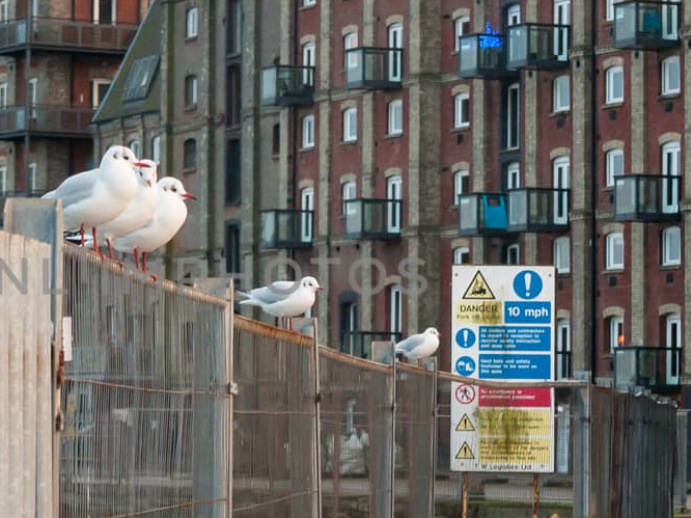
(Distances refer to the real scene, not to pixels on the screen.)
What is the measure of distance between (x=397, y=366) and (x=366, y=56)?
219 feet

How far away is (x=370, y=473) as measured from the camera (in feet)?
35.6

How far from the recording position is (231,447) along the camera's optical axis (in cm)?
707

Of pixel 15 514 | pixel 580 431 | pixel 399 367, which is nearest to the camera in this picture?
pixel 15 514

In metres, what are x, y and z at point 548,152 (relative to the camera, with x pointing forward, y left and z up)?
(72.19, -5.94, 3.14)

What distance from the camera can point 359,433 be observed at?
10711 mm

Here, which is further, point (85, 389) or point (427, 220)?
point (427, 220)

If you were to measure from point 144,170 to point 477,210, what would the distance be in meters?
57.2

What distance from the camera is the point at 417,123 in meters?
76.5

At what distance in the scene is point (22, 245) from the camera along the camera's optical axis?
472cm

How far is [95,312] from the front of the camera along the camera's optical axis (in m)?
5.21

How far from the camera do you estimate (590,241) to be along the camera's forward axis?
70430 mm

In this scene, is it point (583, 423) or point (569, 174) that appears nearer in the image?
point (583, 423)

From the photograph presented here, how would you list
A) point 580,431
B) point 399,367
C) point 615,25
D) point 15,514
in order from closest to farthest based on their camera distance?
point 15,514 → point 399,367 → point 580,431 → point 615,25

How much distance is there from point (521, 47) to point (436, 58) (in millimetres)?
5435

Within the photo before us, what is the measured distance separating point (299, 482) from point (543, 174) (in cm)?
6366

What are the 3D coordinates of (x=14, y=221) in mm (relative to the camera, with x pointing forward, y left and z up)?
(4893, 668, 76)

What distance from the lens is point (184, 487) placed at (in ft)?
21.1

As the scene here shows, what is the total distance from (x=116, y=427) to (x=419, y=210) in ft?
232

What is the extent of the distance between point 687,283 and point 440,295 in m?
11.4

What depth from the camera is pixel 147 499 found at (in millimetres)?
5854

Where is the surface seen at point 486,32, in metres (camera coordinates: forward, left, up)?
(73.09, -4.17, 6.73)

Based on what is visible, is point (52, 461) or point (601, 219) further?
point (601, 219)
